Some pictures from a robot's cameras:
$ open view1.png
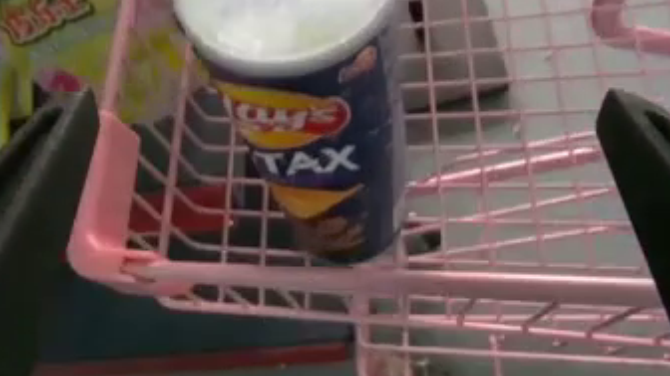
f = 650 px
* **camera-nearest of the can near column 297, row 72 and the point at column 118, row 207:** can near column 297, row 72
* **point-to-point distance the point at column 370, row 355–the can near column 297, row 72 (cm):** 68.8
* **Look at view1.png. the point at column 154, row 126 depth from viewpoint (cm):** 54.1
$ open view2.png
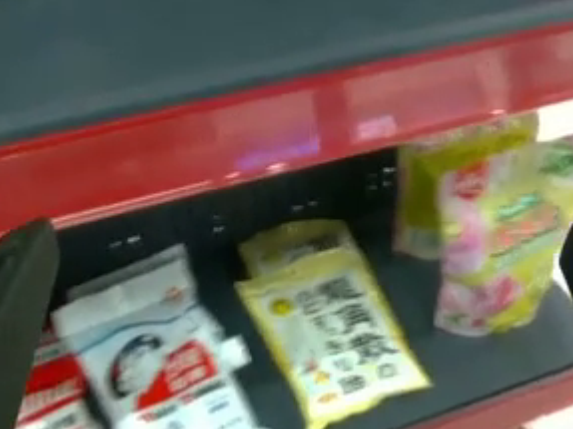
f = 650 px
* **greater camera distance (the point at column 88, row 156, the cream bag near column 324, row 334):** cream bag near column 324, row 334
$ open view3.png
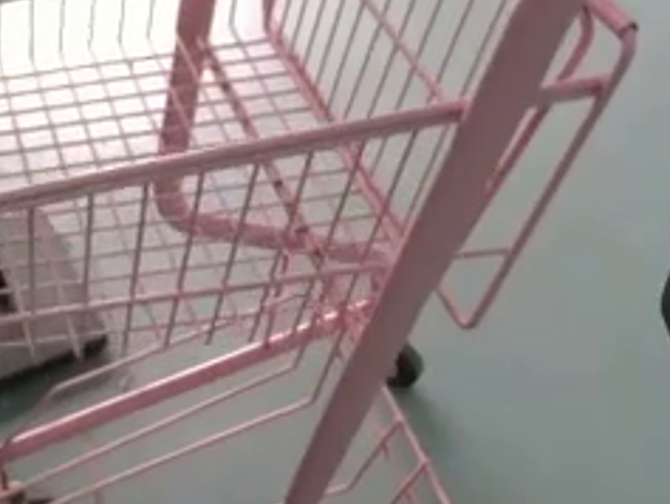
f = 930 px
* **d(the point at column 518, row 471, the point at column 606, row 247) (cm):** 43.8
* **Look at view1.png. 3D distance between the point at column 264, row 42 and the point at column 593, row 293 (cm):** 13.3
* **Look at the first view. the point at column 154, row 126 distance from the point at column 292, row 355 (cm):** 42.8
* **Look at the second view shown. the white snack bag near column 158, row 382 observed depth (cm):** 60.5
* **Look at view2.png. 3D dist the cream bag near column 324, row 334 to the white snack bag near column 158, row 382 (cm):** 17.2
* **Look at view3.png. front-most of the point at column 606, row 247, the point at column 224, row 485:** point at column 224, row 485
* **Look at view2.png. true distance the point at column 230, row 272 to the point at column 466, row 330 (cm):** 26.8
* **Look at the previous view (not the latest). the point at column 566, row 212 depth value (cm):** 64.2
